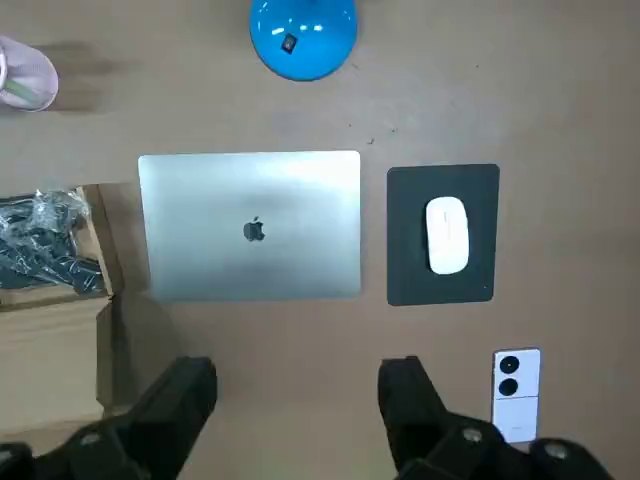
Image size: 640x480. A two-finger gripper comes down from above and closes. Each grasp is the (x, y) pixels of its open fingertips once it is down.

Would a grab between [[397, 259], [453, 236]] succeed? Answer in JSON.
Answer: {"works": false, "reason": "finger_hits_object"}

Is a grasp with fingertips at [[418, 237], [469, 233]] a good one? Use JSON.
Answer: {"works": true}

